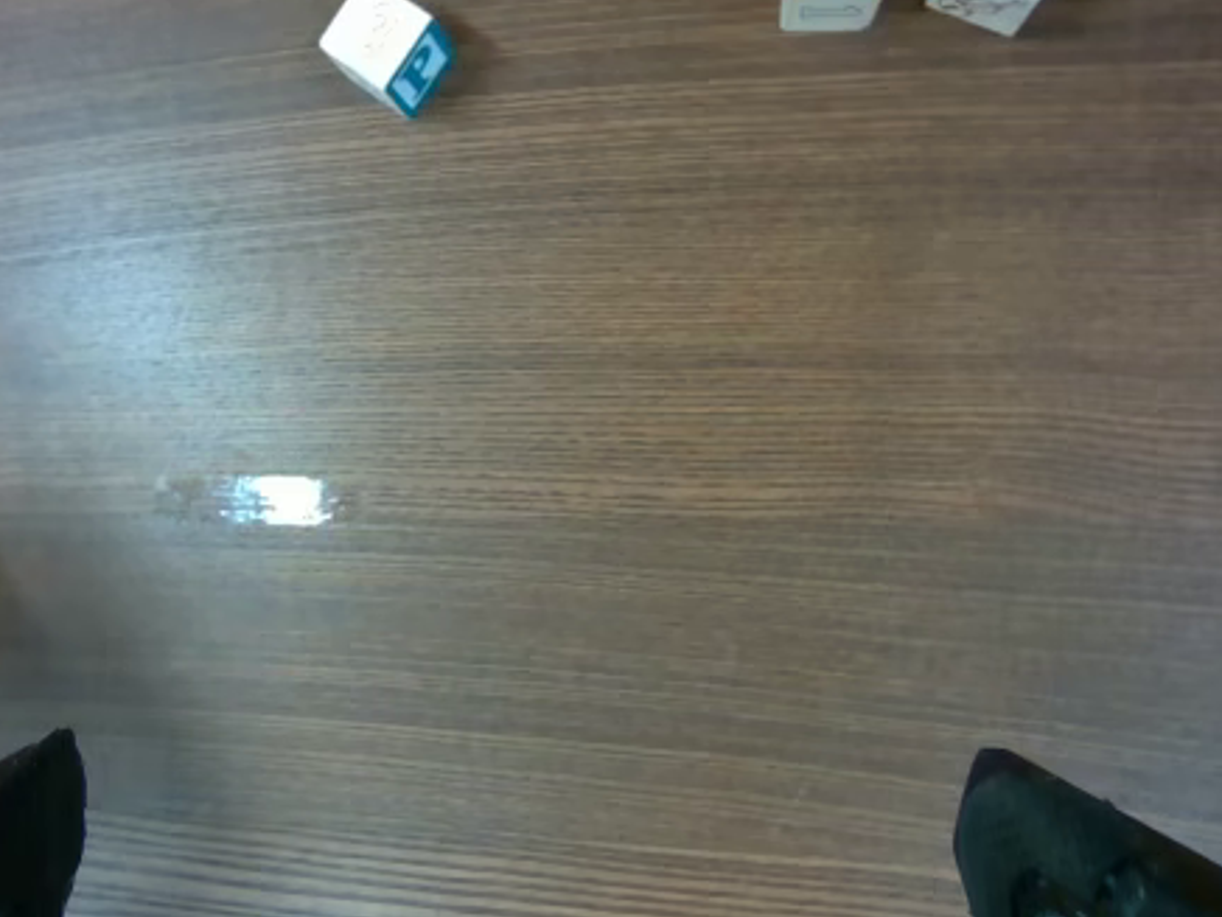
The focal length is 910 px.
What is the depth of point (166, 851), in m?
0.362
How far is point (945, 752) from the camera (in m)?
0.303
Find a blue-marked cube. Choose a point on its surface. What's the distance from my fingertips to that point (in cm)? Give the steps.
Where the fingertips would meet: at (518, 794), depth ≈ 9.5 cm
Blue-marked cube: at (390, 46), depth ≈ 31.1 cm
Ahead = object depth - fingertip depth = 31.1 - 9.5 = 21.6 cm
Right of the fingertips ≈ -4.4 cm
Down from the fingertips ≈ -17.6 cm
Distance = √(ahead² + right² + down²) = √(21.6² + (-4.4)² + (-17.6)²) = 28.2 cm
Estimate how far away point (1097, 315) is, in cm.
29.3
